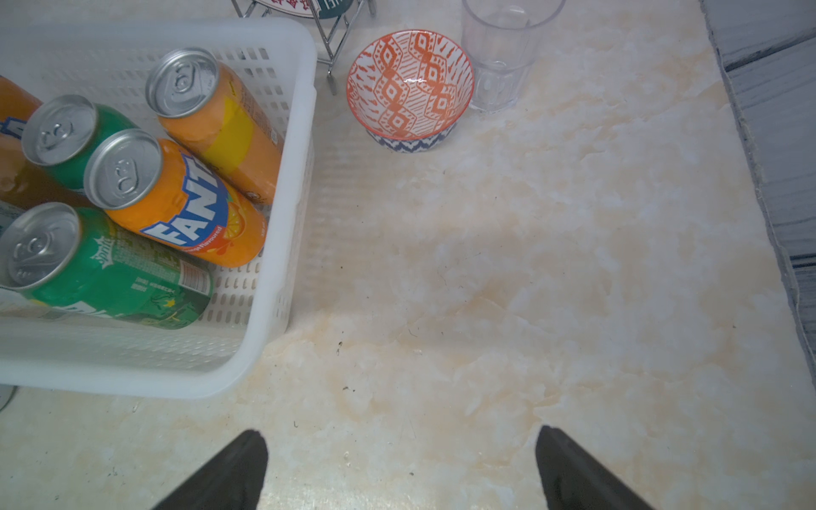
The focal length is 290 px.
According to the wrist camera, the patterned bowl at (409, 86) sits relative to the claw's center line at 0.113 metres up.
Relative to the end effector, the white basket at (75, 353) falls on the left.
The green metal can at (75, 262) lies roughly 0.214 metres from the fingertips.
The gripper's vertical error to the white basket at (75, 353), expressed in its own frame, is 0.041 metres down.
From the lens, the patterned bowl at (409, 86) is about 0.302 metres away.
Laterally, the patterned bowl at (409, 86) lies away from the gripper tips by 0.004 metres to the right.
